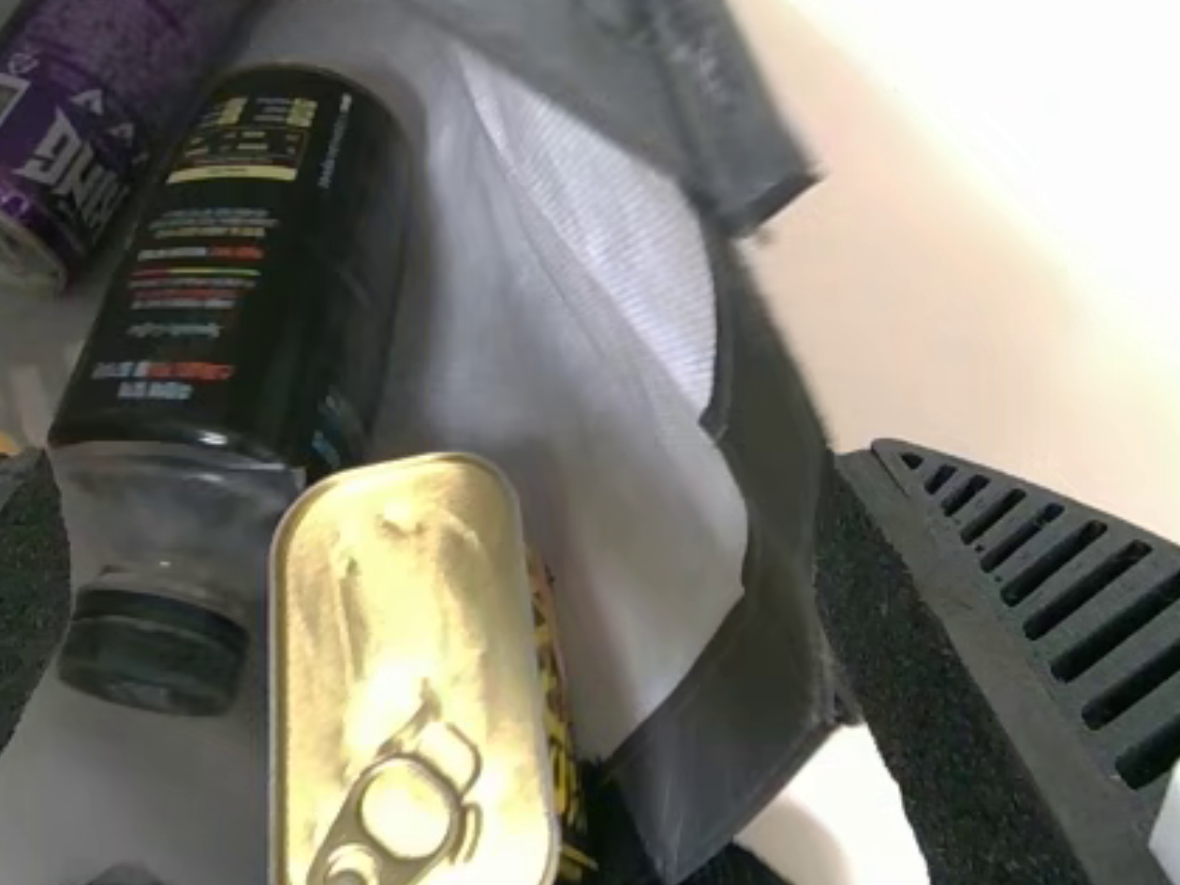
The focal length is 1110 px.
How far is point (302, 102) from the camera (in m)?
0.29
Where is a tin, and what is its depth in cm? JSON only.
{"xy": [422, 703], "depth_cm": 21.8}
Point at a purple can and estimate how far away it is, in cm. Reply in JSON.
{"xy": [46, 155], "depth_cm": 30.5}
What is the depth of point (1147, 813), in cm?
6.6
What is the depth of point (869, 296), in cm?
29.8
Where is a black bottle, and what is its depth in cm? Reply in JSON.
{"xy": [226, 296], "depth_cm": 25.5}
